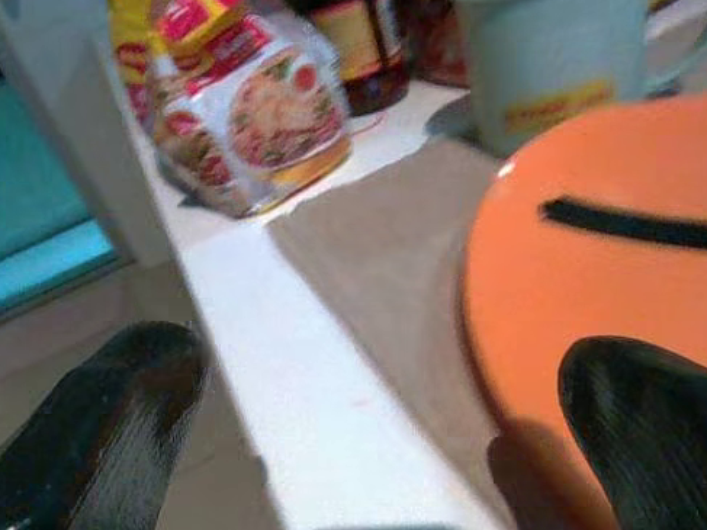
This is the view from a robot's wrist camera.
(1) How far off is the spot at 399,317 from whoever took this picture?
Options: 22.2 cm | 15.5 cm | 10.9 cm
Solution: 22.2 cm
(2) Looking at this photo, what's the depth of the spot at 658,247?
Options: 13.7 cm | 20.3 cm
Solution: 20.3 cm
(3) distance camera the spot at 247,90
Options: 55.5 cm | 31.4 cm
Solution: 31.4 cm
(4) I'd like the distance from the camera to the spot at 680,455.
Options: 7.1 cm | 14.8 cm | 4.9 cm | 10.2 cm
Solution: 7.1 cm
